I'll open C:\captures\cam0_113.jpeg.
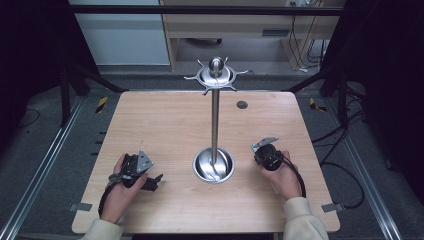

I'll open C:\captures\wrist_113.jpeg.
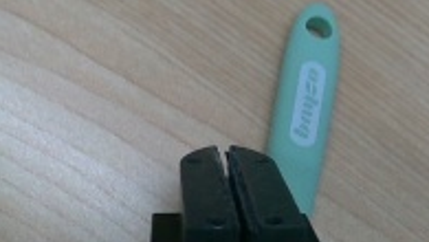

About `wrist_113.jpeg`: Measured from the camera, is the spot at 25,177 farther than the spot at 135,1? No.
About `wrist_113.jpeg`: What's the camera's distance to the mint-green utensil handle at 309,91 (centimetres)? 13.1 cm.
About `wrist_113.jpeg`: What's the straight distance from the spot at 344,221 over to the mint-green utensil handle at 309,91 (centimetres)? 3.5 cm.
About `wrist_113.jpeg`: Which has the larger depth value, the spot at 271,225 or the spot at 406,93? The spot at 406,93.
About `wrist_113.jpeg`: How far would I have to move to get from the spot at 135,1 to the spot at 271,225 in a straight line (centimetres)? 8.6 cm.
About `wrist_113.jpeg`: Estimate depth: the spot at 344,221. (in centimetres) 12.4 cm.
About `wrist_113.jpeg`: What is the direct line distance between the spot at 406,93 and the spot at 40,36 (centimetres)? 10.4 cm.
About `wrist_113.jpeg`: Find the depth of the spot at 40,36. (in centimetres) 12.6 cm.
